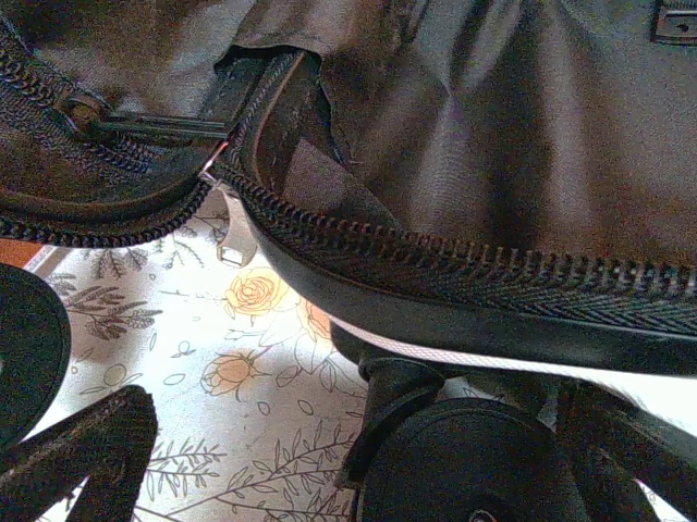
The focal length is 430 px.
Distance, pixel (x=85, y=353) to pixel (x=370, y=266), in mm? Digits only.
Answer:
156
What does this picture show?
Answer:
A close-up of a dark, zippered fabric item lying open over a white surface with a floral pattern, with black gripper parts at the bottom of the view.
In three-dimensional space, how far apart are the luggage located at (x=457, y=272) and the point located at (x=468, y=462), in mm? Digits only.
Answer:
48
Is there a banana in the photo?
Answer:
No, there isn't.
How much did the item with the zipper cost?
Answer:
The photo can't tell.
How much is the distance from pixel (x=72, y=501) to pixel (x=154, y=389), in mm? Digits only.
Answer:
42
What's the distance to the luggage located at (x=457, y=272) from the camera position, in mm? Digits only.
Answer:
74
